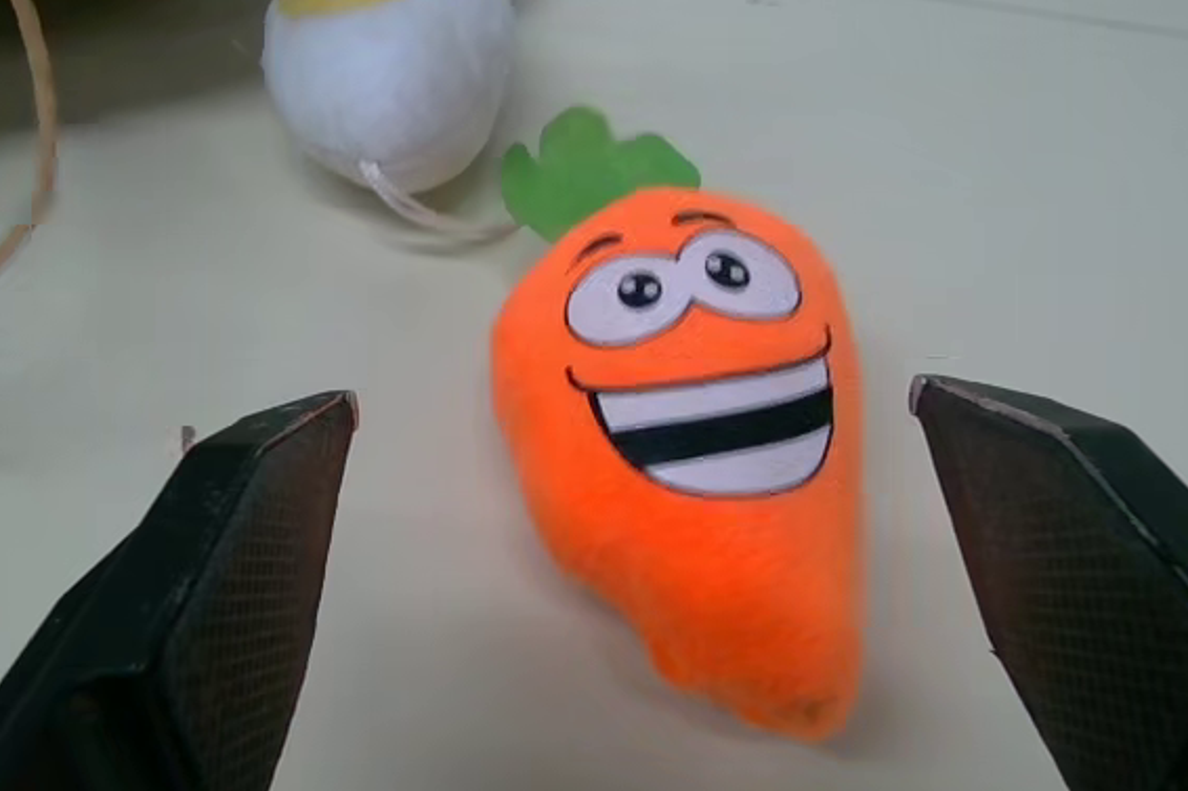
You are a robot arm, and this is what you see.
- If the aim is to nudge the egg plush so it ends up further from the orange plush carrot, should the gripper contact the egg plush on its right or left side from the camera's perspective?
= right
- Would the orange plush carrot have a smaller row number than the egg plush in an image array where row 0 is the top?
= no
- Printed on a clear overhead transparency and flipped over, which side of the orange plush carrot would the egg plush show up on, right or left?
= right
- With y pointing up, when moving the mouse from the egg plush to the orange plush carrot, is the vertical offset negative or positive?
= negative
